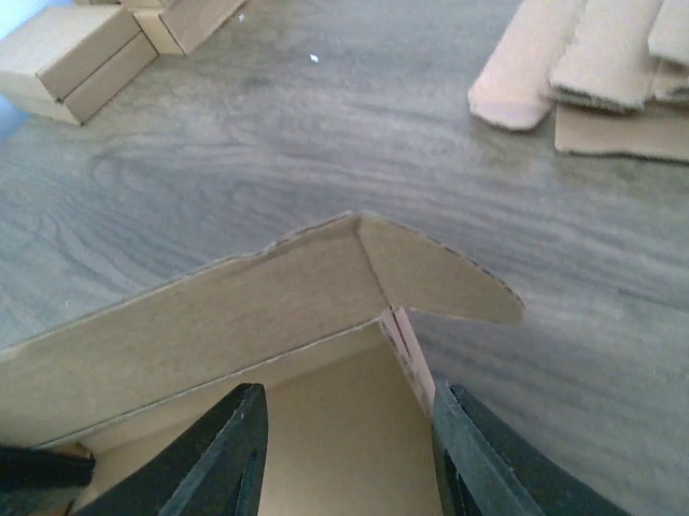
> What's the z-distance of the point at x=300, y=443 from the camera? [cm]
Roughly 20.2 centimeters
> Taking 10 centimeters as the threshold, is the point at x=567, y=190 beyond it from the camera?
Yes
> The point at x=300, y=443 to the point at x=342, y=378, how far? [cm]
Roughly 3.7 centimeters
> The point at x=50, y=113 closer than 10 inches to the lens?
No
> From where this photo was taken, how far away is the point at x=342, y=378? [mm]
Roughly 215 millimeters
